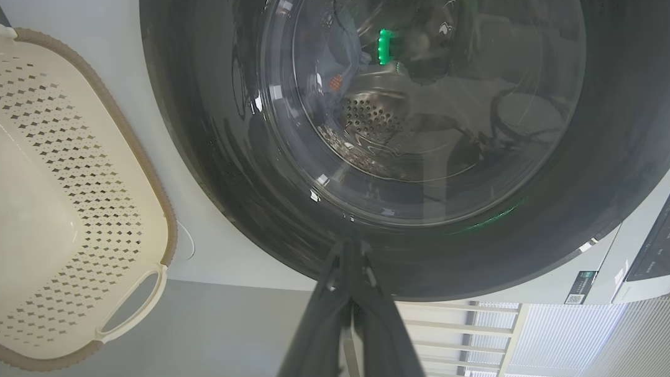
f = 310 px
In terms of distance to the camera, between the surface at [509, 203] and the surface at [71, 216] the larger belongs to the surface at [71, 216].
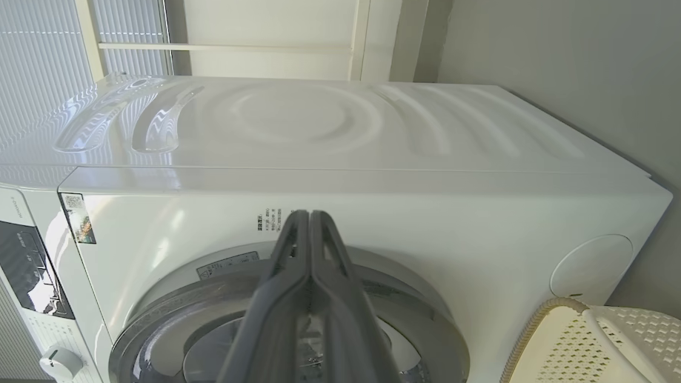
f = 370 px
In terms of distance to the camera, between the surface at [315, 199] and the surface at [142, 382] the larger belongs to the surface at [142, 382].
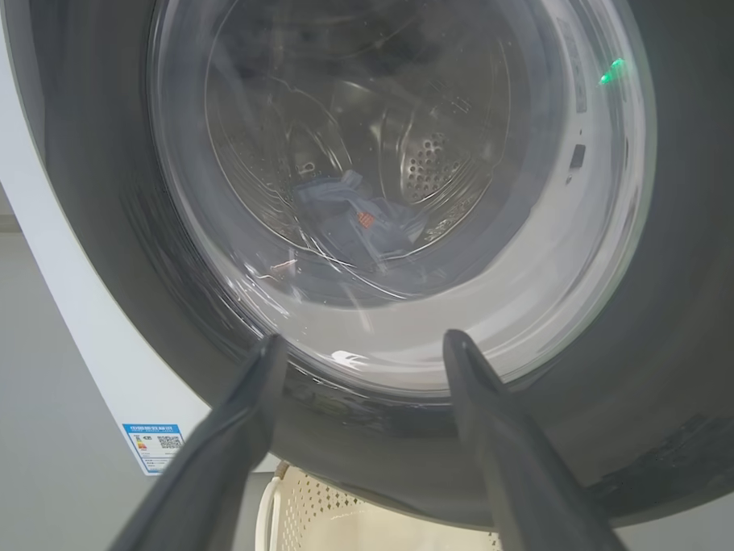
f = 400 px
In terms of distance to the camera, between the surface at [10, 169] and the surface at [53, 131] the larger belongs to the surface at [10, 169].
